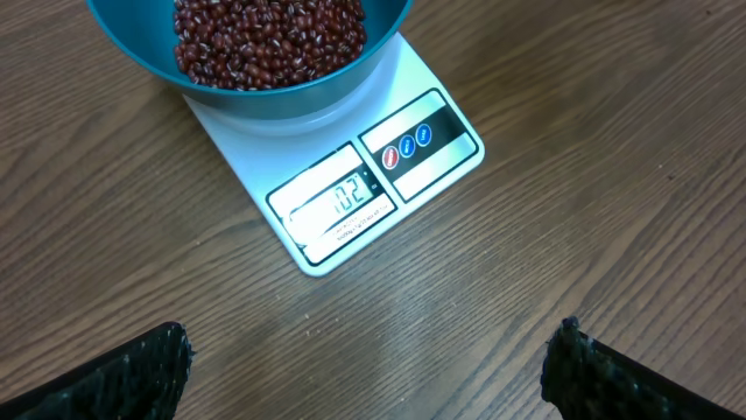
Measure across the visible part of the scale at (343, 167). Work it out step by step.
Physical size: about 15.1 cm
Edge pixels: (248, 191), (428, 68)
Size in the image = sqrt((428 - 248)^2 + (191 - 68)^2) = 218 px
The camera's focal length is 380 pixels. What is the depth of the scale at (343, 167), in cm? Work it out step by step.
Depth = focal length * physical size / size in the image = 380 * 15.1 / 218 = 26.3 cm
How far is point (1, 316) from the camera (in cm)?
23.2
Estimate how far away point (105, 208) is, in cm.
25.2
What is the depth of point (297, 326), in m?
0.245
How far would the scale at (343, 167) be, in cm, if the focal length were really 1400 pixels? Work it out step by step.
Depth = focal length * physical size / size in the image = 1400 * 15.1 / 218 = 97.0 cm
